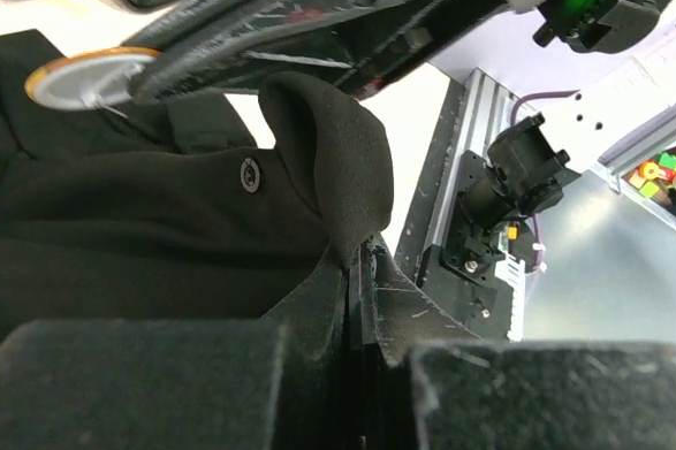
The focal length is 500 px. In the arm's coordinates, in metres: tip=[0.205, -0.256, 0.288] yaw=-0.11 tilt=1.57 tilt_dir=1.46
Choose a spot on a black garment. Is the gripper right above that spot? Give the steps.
Black garment: at (46, 214)
Where the gripper would land: (358, 241)
Gap right in the picture ≈ -0.124 m
Gap up in the picture ≈ 0.107 m
Picture right, in the arm's axes = (cos(yaw), sin(yaw)) = (cos(-0.11), sin(-0.11)) = (0.994, -0.110)
Picture up, in the arm's axes = (-sin(yaw), cos(yaw)) = (0.110, 0.994)
Move = gap right × picture right + gap up × picture up = -0.124 × (0.994, -0.110) + 0.107 × (0.110, 0.994) = (-0.111, 0.120) m
Goal = tip + move = (0.205, -0.256) + (-0.111, 0.120) = (0.094, -0.136) m
Distance to move = √((-0.111)² + 0.120²) = 0.163 m
Lined up (within 0.02 m)? 0.163 ≥ 0.02, so no
